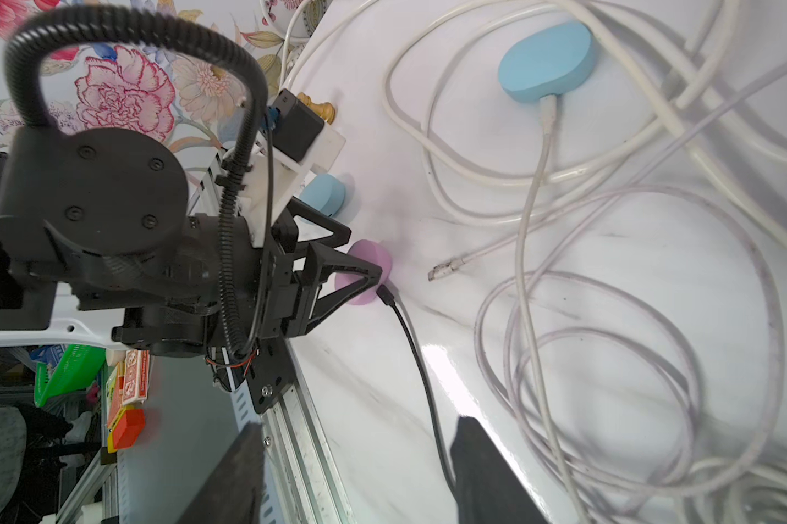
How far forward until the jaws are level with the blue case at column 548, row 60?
0.219 metres.
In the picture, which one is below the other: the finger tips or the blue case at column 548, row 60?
The finger tips.
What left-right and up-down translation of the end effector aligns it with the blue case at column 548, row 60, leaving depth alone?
0.138 metres to the right, then 0.078 metres up.
